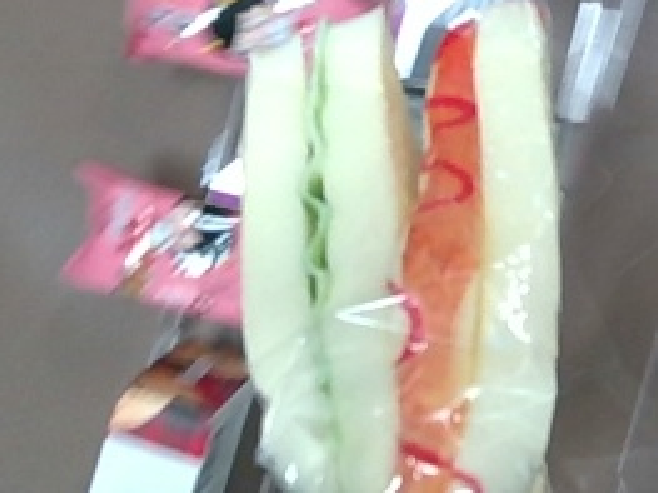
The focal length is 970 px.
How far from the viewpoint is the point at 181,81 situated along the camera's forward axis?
49.9cm

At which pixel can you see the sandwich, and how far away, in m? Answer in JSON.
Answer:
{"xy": [404, 291], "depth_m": 0.142}

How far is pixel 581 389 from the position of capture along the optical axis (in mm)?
473

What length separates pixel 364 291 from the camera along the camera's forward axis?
14.4 cm

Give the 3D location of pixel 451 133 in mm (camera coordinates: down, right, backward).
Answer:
(-18, 20, -155)

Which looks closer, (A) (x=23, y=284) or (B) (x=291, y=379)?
(B) (x=291, y=379)

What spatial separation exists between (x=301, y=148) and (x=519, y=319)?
0.149ft

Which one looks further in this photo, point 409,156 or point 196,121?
point 196,121

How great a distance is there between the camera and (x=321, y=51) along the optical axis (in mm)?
163

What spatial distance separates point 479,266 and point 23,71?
0.424 meters

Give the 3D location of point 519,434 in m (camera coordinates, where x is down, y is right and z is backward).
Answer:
(0.025, 0.026, -0.132)

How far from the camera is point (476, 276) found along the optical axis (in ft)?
0.467

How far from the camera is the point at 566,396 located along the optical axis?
0.475 metres

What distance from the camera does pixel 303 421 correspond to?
5.47 inches

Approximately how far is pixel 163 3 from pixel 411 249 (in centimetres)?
31.5

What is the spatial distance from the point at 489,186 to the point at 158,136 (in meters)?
0.375

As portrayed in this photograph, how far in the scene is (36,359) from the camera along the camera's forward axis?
1.748ft
